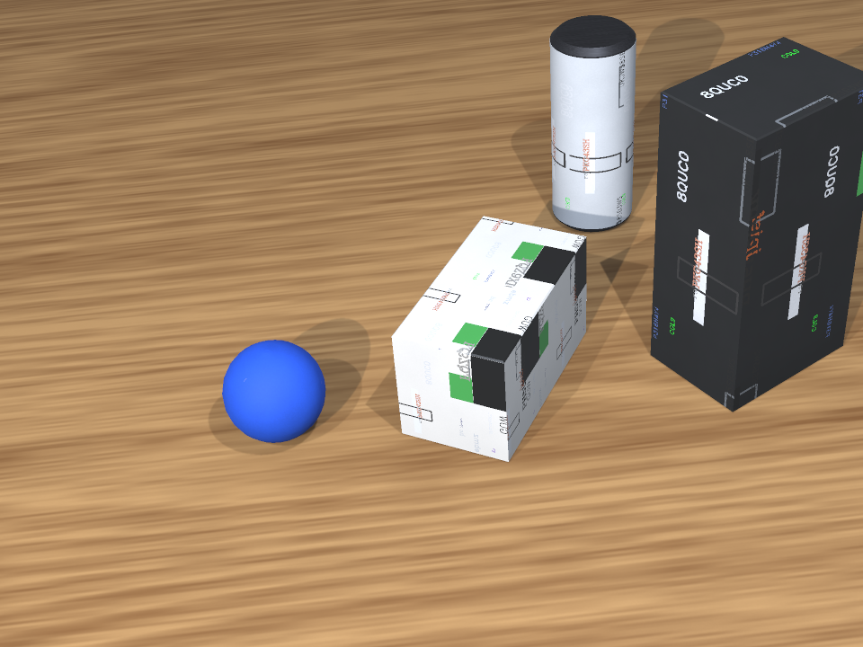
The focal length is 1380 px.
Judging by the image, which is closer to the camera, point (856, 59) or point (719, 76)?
point (719, 76)

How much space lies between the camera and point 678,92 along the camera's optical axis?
0.702 metres

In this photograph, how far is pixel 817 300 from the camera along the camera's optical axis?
2.505 feet

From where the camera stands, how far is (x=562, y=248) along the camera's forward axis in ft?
2.560

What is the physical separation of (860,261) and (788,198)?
0.194m

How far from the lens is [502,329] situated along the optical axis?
0.726 meters

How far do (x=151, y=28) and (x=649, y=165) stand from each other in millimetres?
486

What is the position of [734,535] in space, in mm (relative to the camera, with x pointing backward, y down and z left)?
(-695, 106, -153)

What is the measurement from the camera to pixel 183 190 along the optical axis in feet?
3.254

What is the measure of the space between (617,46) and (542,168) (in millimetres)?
161

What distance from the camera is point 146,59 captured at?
1.162 metres

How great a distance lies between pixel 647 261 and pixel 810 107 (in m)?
0.220

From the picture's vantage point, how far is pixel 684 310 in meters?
0.764

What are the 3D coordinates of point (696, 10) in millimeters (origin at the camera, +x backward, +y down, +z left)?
(-1166, -264, -223)

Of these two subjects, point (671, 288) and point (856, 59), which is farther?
point (856, 59)

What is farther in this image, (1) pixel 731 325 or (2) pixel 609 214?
(2) pixel 609 214

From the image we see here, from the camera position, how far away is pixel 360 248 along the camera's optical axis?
919mm
